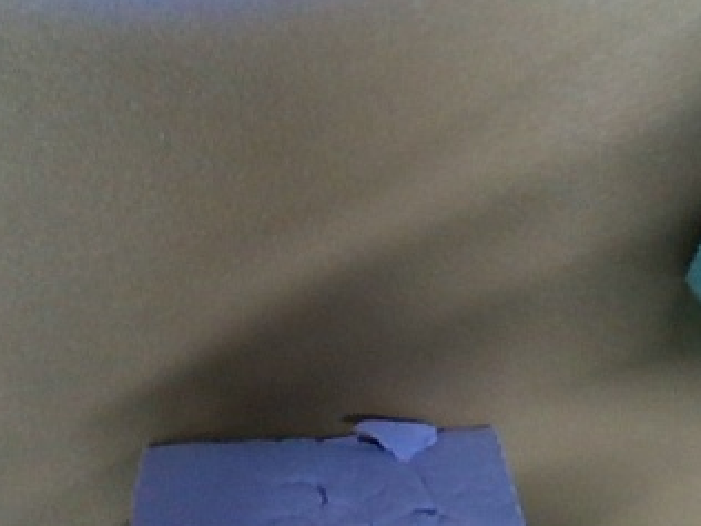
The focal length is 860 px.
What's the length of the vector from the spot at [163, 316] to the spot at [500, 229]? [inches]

2

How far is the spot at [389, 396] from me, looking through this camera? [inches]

6

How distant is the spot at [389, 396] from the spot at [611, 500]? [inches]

2

